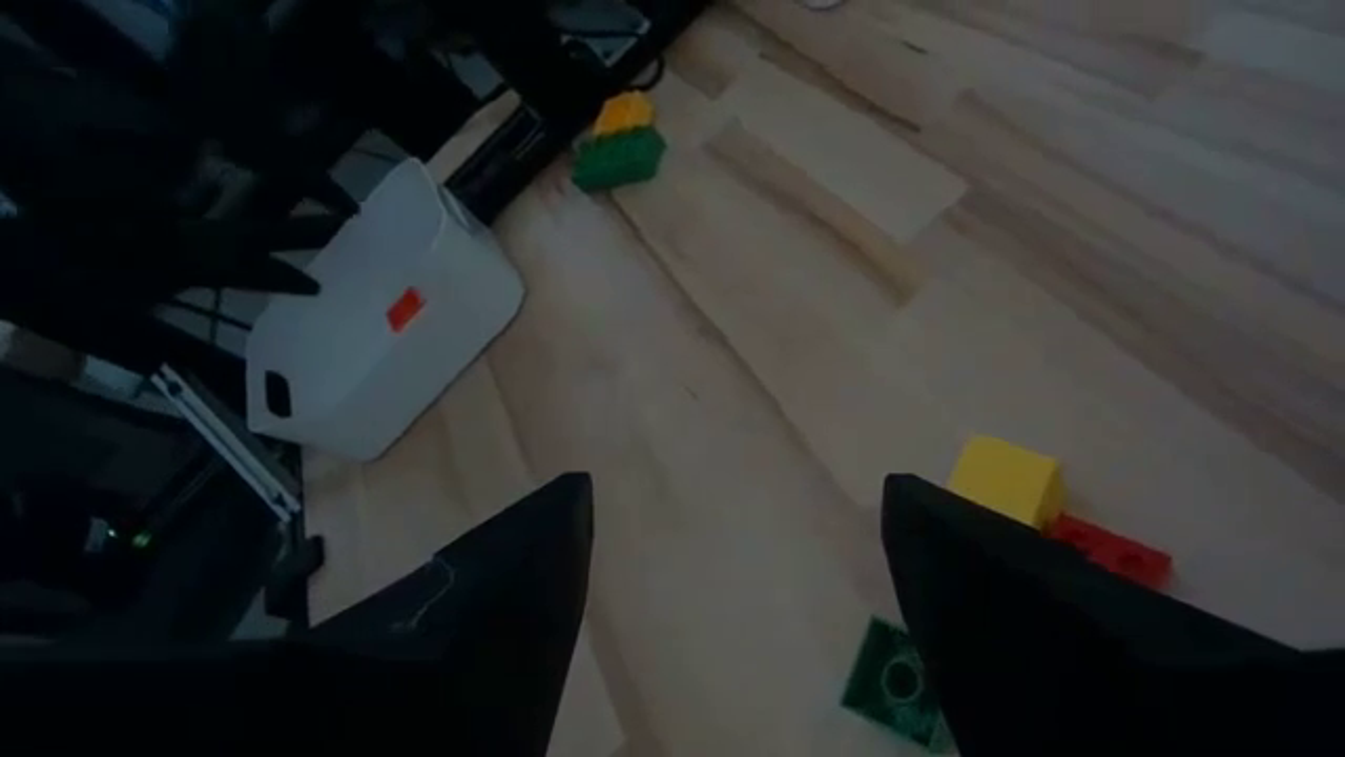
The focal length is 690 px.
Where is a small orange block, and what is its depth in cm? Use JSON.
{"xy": [627, 112], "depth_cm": 47.6}
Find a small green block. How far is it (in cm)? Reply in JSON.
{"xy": [618, 158], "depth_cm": 46.0}
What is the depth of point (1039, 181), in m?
0.299
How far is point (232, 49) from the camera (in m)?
0.327
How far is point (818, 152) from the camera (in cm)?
38.4
